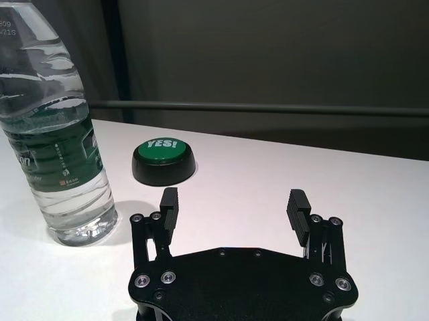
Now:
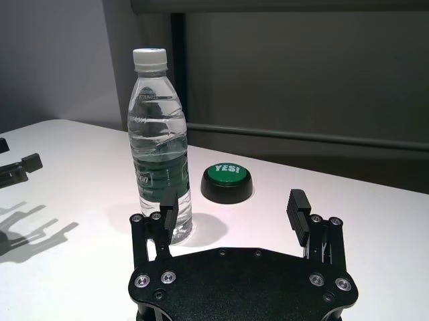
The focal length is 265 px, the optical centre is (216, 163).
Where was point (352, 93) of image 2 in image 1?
[304, 58]
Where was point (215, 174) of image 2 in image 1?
[147, 152]
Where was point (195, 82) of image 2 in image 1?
[135, 55]
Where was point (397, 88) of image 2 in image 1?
[347, 51]
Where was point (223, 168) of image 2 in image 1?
[157, 144]
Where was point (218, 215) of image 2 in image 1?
[153, 200]
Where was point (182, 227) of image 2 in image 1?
[100, 220]
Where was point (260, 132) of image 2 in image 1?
[210, 105]
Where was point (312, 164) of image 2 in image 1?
[268, 138]
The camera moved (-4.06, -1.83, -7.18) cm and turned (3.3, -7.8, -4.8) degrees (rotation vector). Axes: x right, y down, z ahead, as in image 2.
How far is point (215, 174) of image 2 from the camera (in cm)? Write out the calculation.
Match in image 1: (147, 152)
Lens distortion: small
With the camera's turn undone = (147, 152) rotated by (-3.3, 7.8, 4.8) degrees = (185, 163)
Shift in x = 185 - 215 = -30 px
Pixels from centre = 185 - 216 = -31 px
Depth = (focal length * move right - pixels from centre * move ahead) / shift = (265 * (-4.06) - (-31) * (-7.18)) / (-30) = (-1075.9 - 222.58) / (-30) = -1298.48 / (-30) = 43.3 cm
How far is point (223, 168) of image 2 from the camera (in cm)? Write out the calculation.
Match in image 1: (157, 144)
Lens distortion: small
With the camera's turn undone = (157, 144) rotated by (-3.3, 7.8, 4.8) degrees = (195, 156)
Shift in x = 195 - 223 = -28 px
Pixels from centre = 195 - 216 = -21 px
Depth = (focal length * move right - pixels from centre * move ahead) / shift = (265 * (-4.06) - (-21) * (-7.18)) / (-28) = (-1075.9 - 150.78) / (-28) = -1226.68 / (-28) = 43.8 cm
